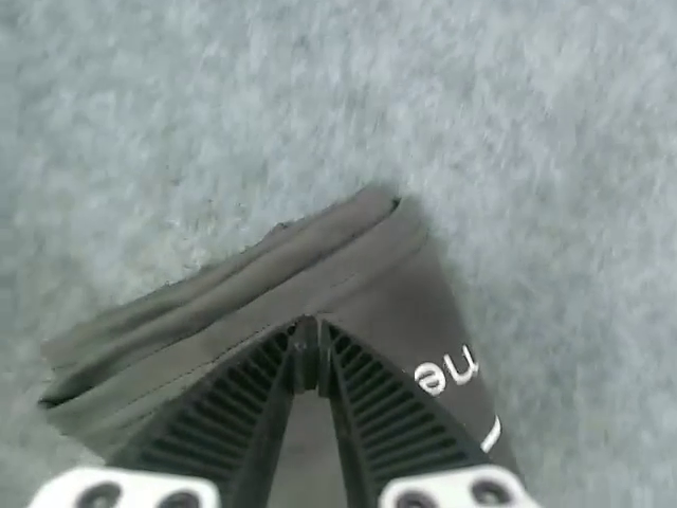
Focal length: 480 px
the spot at (185, 376) depth from viewpoint (cm) ... 18.1
estimated 3D distance, the spot at (162, 91) to the spot at (127, 59) (cm) ... 1.6
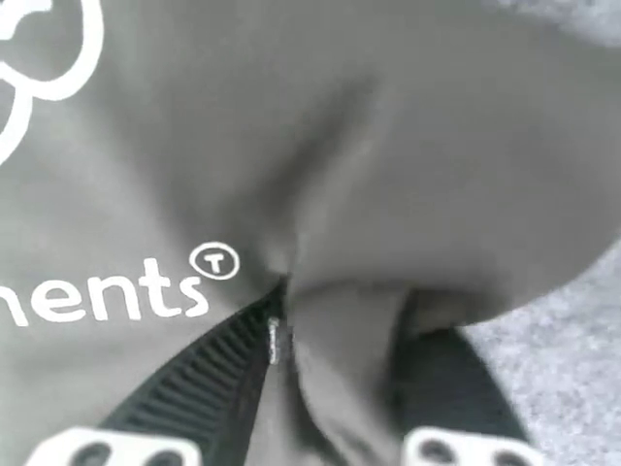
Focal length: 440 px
the spot at (540, 425) depth from viewpoint (cm) ... 13.4
estimated 3D distance, the spot at (580, 342) to the spot at (561, 342) (cm) ... 0.5
